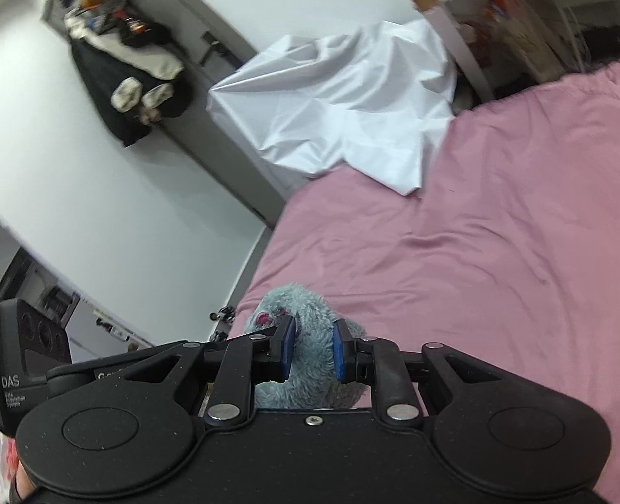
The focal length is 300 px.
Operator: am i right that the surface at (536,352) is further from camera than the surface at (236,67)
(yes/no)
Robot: no
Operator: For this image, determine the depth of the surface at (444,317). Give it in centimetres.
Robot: 27.0
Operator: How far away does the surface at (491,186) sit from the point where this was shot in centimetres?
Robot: 30.9
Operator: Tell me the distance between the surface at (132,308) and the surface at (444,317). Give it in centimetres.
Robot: 130.7
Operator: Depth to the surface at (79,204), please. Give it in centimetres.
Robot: 105.1
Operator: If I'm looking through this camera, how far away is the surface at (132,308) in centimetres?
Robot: 117.9
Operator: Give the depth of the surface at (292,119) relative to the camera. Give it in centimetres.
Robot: 69.6
